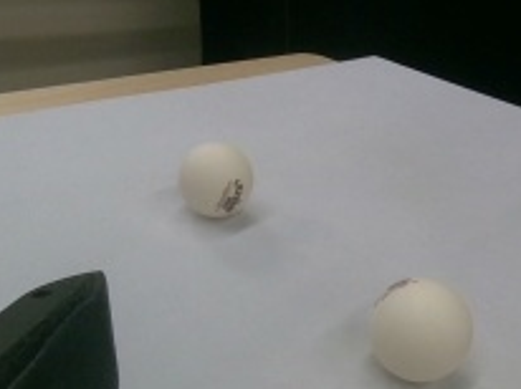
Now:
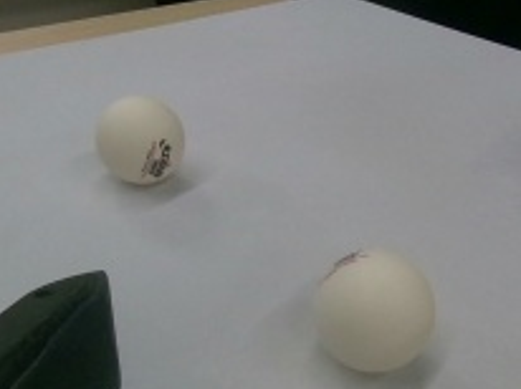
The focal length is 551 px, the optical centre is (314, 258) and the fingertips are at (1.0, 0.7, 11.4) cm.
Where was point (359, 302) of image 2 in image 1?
[407, 320]
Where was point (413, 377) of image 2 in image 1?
out of view
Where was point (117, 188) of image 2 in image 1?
[193, 219]
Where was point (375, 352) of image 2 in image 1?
[420, 363]
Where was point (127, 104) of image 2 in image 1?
[208, 148]
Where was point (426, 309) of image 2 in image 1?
[465, 329]
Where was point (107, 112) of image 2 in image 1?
[190, 154]
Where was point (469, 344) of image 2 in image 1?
[501, 365]
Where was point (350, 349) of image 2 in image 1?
[398, 360]
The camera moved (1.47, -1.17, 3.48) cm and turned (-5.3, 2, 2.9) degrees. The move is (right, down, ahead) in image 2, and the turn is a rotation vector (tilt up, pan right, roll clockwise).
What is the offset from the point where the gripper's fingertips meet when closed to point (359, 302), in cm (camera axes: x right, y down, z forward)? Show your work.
Same point in image 1: (407, 320)
Lens distortion: small
Without the rotation = (407, 320) rotated by (5.3, -2, -2.9) degrees = (389, 264)
Parallax in y = 264 - 302 = -38 px
Pixels from centre = 264 - 258 = 6 px
Depth = (focal length * move down - pixels from centre * move ahead) / parallax = (551 * (-1.17) - 6 * 3.48) / (-38) = (-644.67 - 20.88) / (-38) = -665.55 / (-38) = 17.5 cm
Right of the camera = (x - centre x) * depth / focal length = (359 - 314) * 17.5 / 551 = 1.4 cm
Down from the camera = (y - centre y) * depth / focal length = (302 - 258) * 17.5 / 551 = 1.4 cm
Offset = (right, down, depth) - fingertips = (1.4, 1.4, 17.5) - (1.0, 0.7, 11.4) = (0.4, 0.7, 6.1) cm
Between the fingers? no
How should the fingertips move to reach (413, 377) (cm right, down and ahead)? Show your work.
Same point in image 1: out of view, so can't triangulate
Depth by eye ~ 18.9 cm
Right of the camera = (x - centre x) * depth / focal length = (413 - 314) * 18.9 / 551 = 3.4 cm
Down from the camera = (y - centre y) * depth / focal length = (377 - 258) * 18.9 / 551 = 4.1 cm
Offset = (right, down, depth) - fingertips = (3.4, 4.1, 18.9) - (1.0, 0.7, 11.4) = (2.4, 3.4, 7.5) cm
Between the fingers? no
